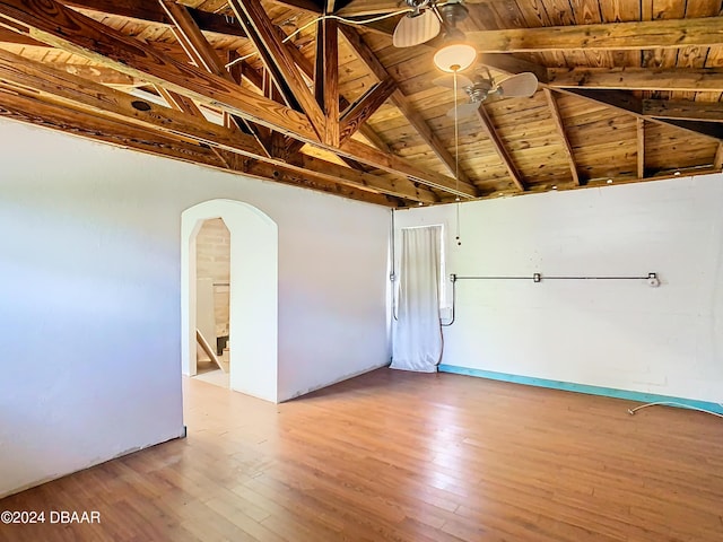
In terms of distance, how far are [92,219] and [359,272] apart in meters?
3.40

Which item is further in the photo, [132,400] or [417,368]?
[417,368]

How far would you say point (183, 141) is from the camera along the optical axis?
11.5 ft

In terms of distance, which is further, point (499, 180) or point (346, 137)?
point (499, 180)

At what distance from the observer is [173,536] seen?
87.4 inches

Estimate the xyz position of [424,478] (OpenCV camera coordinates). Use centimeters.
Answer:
(46, 152, 283)

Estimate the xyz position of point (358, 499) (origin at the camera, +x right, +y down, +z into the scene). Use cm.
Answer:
(-2, 152, 256)

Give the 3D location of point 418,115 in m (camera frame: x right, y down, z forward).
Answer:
(0.62, -1.67, 4.17)

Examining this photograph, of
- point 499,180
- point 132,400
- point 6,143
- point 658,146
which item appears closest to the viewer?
point 6,143

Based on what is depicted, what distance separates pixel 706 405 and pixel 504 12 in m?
4.47

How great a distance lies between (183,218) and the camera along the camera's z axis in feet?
18.9

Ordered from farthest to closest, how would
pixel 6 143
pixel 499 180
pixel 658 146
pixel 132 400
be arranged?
pixel 499 180, pixel 658 146, pixel 132 400, pixel 6 143

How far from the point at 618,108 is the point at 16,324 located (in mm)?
5013

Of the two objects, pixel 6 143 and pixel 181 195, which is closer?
pixel 6 143

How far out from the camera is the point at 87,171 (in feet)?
9.86

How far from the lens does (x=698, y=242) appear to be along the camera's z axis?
4180mm

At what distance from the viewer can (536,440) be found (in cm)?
345

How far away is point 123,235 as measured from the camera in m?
3.19

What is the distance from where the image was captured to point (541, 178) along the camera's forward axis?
5141mm

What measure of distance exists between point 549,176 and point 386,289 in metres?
2.83

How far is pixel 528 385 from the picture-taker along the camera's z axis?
16.9ft

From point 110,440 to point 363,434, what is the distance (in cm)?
210

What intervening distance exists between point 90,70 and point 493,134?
12.1 ft
